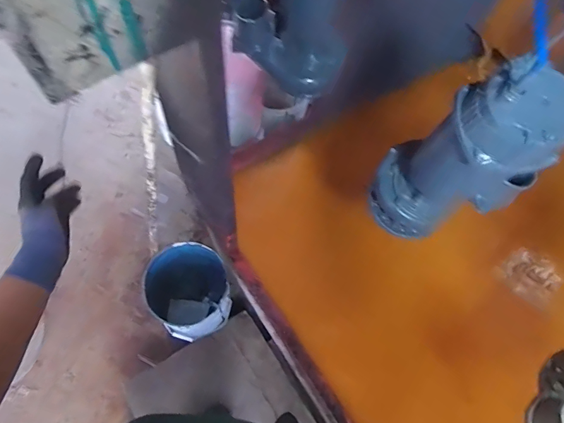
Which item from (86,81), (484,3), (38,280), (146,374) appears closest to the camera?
(86,81)

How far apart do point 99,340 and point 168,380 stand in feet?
1.309

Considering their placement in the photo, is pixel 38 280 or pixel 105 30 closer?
pixel 105 30

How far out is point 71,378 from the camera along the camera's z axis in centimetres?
149.8

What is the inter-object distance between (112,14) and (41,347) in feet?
5.051

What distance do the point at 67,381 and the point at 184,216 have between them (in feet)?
2.607

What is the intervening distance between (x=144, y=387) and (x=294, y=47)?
3.959 feet

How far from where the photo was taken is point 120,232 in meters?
1.746

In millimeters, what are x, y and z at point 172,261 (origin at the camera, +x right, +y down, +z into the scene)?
(-400, 183, 1458)

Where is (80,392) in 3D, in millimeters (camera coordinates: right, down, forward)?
(-772, 694, 1519)

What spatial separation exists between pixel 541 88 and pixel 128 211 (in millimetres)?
1610

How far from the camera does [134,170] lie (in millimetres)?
1760

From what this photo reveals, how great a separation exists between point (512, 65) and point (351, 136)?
810mm

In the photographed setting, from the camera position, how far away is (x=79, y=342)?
1.586 m

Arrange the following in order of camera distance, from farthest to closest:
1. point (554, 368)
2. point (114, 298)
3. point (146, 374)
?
1. point (114, 298)
2. point (146, 374)
3. point (554, 368)

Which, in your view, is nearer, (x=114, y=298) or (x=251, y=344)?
(x=251, y=344)

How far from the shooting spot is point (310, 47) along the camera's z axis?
843 millimetres

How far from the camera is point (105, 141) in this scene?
2.199 meters

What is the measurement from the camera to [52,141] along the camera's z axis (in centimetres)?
208.6

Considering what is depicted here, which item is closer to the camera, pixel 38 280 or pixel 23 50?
pixel 23 50

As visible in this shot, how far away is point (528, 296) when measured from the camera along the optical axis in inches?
48.55

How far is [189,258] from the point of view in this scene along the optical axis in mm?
1496

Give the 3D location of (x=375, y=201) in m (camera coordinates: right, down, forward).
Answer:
(0.182, -0.019, 0.805)
